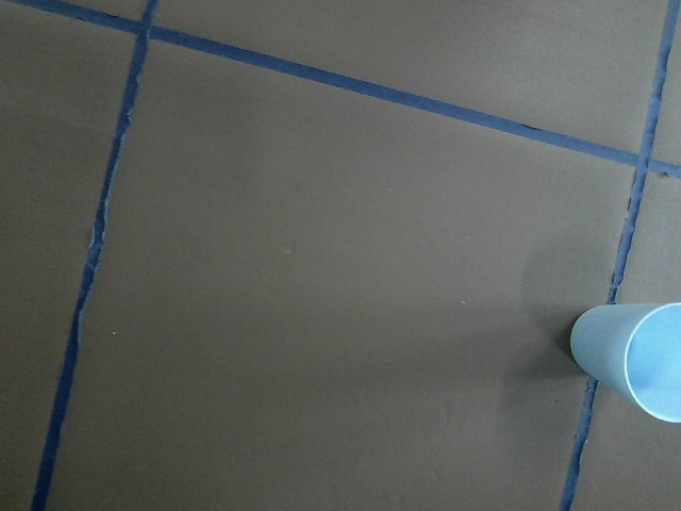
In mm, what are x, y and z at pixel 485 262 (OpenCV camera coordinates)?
(114, 3, 391)

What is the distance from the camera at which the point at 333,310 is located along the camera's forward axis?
1.253 ft

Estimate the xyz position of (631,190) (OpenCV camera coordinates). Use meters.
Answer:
(0.235, -0.055, 0.400)

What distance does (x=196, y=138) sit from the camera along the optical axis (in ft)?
1.225

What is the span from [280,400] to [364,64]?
0.876ft

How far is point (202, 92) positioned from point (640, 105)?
13.71 inches

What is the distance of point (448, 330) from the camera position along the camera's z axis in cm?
38.9

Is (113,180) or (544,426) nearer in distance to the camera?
(113,180)

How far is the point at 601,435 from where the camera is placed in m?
0.399

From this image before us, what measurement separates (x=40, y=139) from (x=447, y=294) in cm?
32.7

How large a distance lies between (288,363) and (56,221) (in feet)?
0.662

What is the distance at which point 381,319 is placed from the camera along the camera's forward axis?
0.385 metres

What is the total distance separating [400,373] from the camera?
1.266 ft

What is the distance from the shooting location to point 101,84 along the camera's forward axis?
0.368 m

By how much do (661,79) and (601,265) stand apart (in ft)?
0.527

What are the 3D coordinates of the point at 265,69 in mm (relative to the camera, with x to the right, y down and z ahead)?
(-58, -144, 377)

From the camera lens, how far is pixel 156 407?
1.219 feet

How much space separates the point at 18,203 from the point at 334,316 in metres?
0.248

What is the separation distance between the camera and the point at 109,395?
369mm

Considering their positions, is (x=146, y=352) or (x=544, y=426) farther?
(x=544, y=426)
